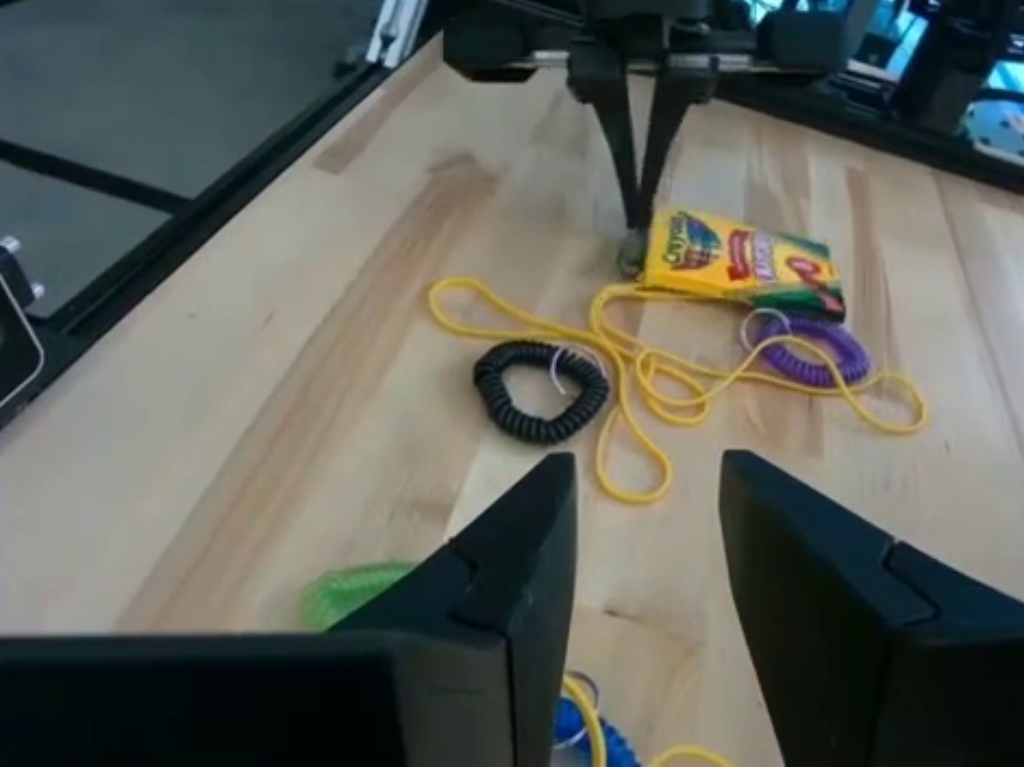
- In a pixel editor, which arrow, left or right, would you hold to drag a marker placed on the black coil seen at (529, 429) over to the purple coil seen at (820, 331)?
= right
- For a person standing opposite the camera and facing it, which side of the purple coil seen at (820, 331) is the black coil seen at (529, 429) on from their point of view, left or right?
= right
